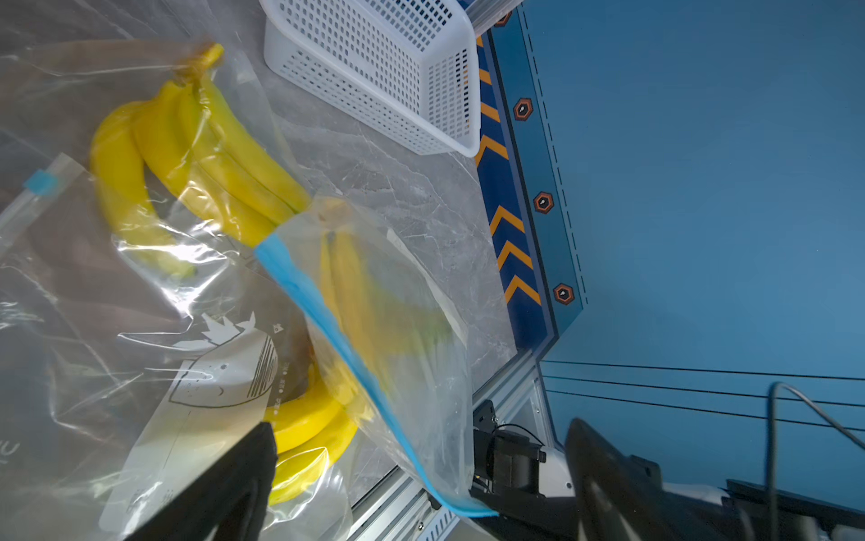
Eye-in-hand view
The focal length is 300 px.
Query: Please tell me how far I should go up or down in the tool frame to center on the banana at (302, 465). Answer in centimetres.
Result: The gripper should go 17.0 centimetres down.
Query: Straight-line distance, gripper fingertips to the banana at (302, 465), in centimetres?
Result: Something like 22.1 centimetres.
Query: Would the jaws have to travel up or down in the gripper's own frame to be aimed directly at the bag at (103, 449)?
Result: Shift down.
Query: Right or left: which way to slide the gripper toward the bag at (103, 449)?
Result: Pretty sure it's left.
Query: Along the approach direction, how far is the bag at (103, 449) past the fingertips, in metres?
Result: About 0.091 metres, forward only.
